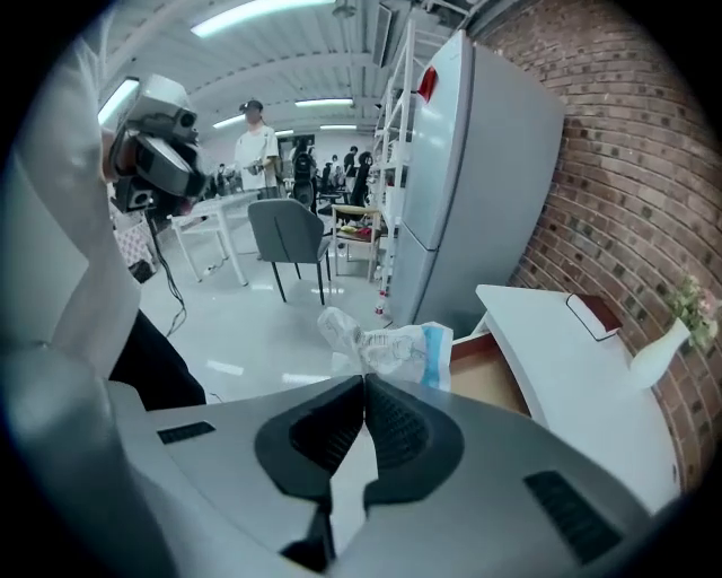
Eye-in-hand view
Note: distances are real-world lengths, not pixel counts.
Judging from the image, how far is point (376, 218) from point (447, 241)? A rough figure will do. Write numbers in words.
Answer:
eighty-seven centimetres
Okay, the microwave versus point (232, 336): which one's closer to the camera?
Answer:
can't see any microwave
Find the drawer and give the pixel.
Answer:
(487, 385)
